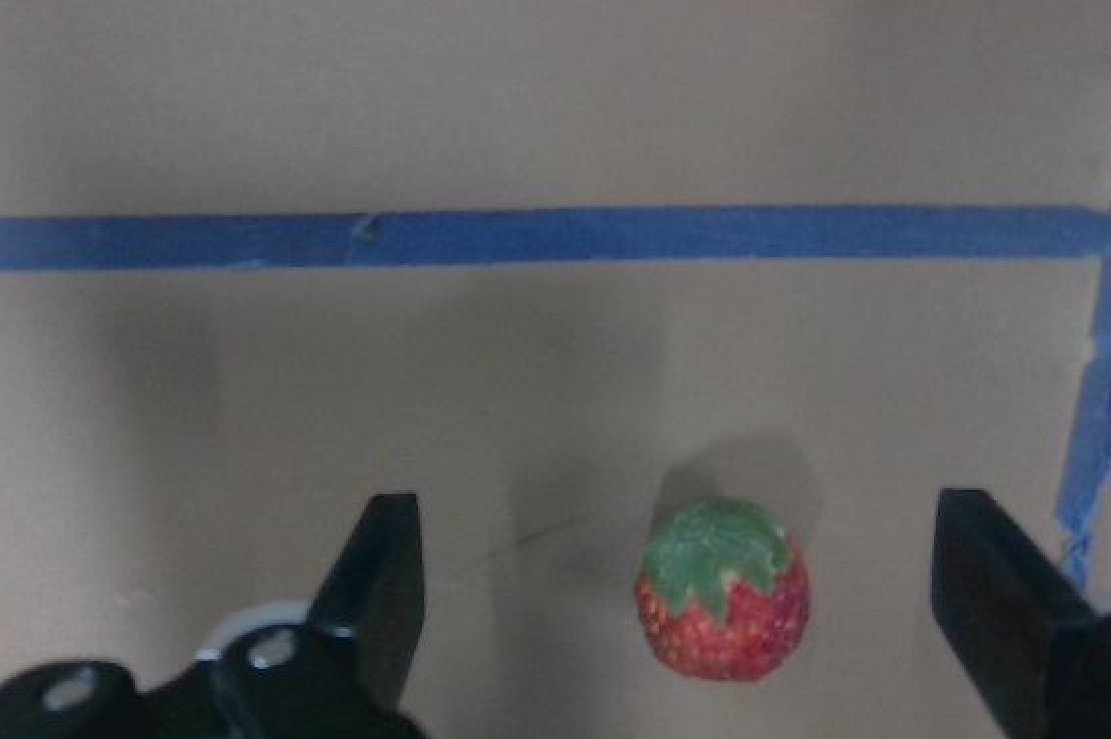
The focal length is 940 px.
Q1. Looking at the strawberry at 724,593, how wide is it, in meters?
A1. 0.031

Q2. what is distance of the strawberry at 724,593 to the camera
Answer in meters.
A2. 0.159

